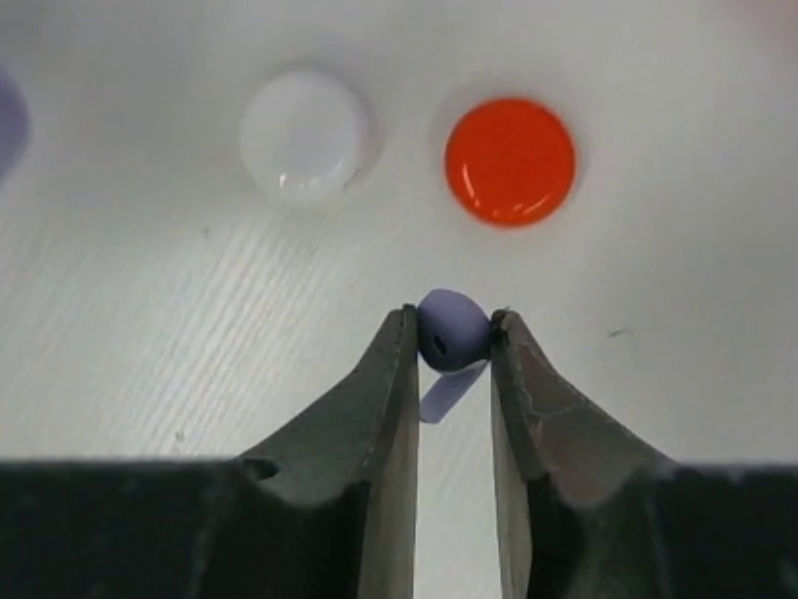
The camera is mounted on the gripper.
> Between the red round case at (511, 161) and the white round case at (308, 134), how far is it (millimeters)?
Around 75 mm, point to point.
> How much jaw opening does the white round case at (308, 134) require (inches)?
I'd estimate 2.0 in.
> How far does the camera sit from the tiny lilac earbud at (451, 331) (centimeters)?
Somewhere near 13.7 cm.
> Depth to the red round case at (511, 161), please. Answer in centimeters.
The red round case at (511, 161) sits about 27.5 cm away.
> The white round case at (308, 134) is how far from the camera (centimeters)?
Its depth is about 27.6 cm.
